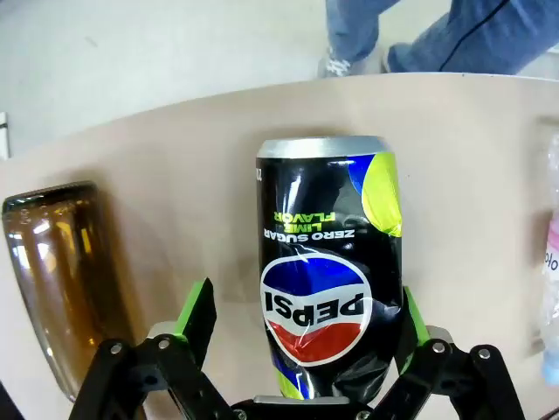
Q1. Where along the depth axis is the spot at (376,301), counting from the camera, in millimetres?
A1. Somewhere near 109 millimetres.

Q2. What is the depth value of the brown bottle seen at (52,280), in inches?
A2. Somewhere near 4.4 inches.

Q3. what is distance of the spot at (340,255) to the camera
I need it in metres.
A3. About 0.104 metres.

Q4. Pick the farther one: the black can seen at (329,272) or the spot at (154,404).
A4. That would be the spot at (154,404).

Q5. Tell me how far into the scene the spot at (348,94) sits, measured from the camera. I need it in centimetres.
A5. Maybe 13.6 centimetres.

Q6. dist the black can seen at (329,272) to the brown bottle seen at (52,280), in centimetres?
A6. It comes to 11.7 centimetres.

